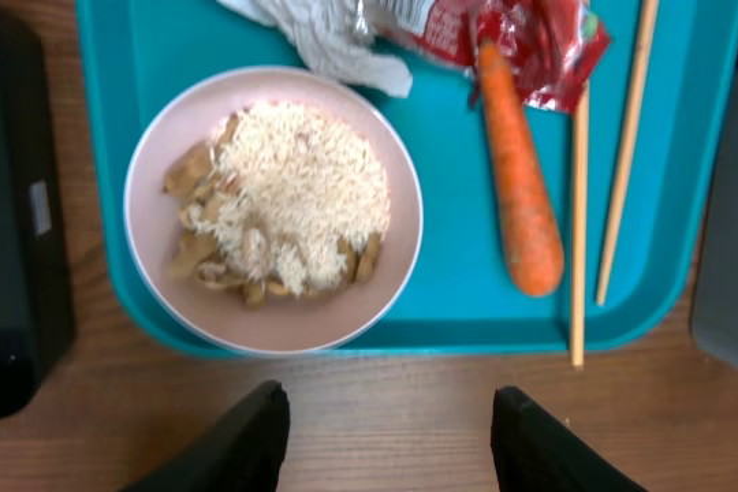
How much does the small orange carrot measure along its longest side? That's around 12.4cm.
how far apart the teal tray seen at 159,45 and the small orange carrot seen at 529,226 approx 19.2cm
Width across the small orange carrot, please. About 2.2cm.
camera to the teal tray distance pls Depth: 20.1cm.
